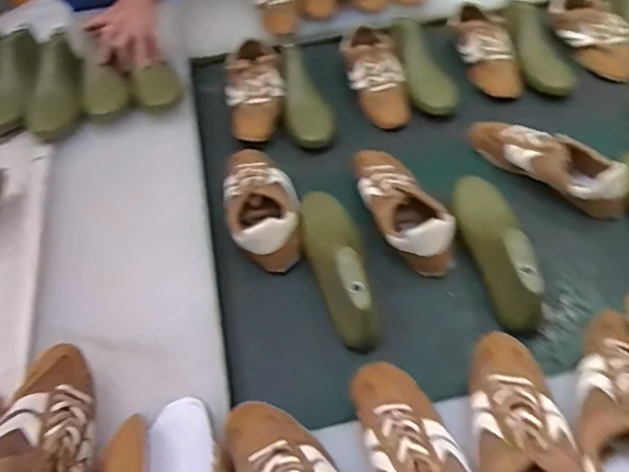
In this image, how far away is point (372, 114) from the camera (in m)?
1.026

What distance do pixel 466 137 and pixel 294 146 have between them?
1.002 ft

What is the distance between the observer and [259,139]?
1.007 meters

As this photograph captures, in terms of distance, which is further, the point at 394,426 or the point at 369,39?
the point at 369,39

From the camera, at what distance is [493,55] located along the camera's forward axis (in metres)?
1.103

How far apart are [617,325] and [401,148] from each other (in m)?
0.499

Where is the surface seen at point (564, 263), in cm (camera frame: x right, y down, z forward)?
(36.2, 4.0, 84.4)

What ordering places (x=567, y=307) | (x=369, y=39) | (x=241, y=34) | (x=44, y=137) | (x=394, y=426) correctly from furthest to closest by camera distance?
(x=241, y=34)
(x=369, y=39)
(x=44, y=137)
(x=567, y=307)
(x=394, y=426)

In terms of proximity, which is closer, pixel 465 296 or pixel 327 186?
pixel 465 296

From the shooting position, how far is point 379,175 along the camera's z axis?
88.4 cm

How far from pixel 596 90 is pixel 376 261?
63.1cm

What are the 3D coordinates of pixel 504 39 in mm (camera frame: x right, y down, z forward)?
(365, -377, 1116)

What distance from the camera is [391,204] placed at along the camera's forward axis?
2.748 ft

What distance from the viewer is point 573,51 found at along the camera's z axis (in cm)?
117.0

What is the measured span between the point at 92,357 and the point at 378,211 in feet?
1.421

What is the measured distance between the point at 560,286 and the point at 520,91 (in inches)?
17.52

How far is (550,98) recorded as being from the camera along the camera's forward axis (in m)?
1.121

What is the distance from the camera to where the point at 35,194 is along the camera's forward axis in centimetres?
94.0

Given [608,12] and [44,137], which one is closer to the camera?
[44,137]

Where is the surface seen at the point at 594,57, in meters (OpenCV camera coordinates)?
(0.546, -0.349, 1.136)

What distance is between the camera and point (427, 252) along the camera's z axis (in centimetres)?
79.8

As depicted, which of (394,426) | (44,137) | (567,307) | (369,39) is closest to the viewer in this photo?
(394,426)

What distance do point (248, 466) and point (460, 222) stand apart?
45.0cm
